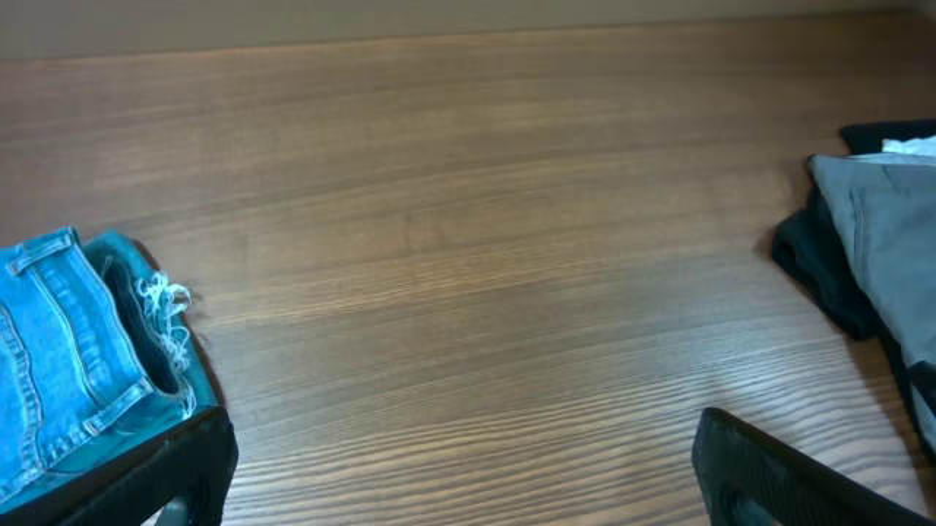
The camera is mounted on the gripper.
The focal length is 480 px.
Operator: What forward distance along the tool axis separates the fingertips from the denim at column 103, row 382 in cm? No need to be exact.
Robot: Close to 20 centimeters.
Operator: left or right of the jaws: the denim at column 103, row 382
Robot: The answer is left.
